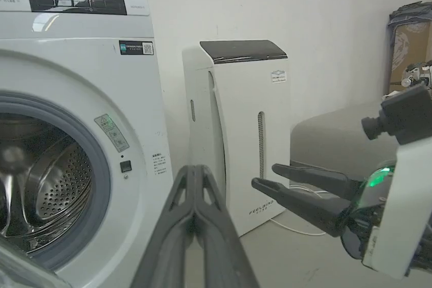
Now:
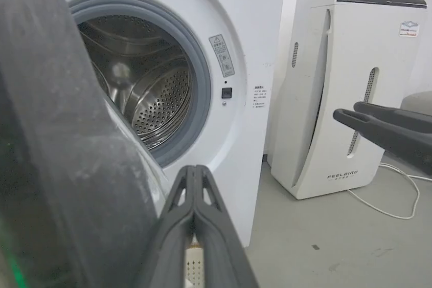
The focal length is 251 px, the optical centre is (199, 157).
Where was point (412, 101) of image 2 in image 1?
[301, 128]
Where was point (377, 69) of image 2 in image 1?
[262, 113]
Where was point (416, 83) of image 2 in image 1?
[300, 113]
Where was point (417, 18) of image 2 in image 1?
[282, 67]
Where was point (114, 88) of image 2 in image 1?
[7, 175]
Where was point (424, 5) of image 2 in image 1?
[285, 56]
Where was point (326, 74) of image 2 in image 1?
[222, 124]
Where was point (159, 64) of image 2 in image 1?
[57, 141]
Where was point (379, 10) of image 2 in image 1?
[251, 66]
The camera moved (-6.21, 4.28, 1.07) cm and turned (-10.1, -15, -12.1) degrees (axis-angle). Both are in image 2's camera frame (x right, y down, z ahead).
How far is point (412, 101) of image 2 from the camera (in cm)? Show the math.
Same point in image 1: (301, 128)
Lens distortion: too large to triangulate
Estimated depth ≈ 107.2 cm
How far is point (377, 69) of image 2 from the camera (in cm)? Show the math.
Same point in image 1: (262, 113)
Lens distortion: too large to triangulate
Estimated depth ≈ 77.3 cm
